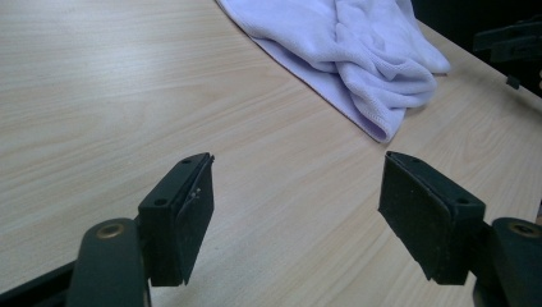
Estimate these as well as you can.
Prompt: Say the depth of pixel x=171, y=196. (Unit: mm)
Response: 71 millimetres.

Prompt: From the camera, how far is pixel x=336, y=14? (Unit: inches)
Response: 14.2 inches.

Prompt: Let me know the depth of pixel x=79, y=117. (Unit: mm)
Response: 175 millimetres.

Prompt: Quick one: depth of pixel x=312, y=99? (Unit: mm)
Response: 266 millimetres.

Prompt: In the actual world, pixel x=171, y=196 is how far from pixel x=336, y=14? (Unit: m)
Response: 0.366 metres.

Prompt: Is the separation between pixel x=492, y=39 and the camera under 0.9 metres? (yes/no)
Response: Yes.

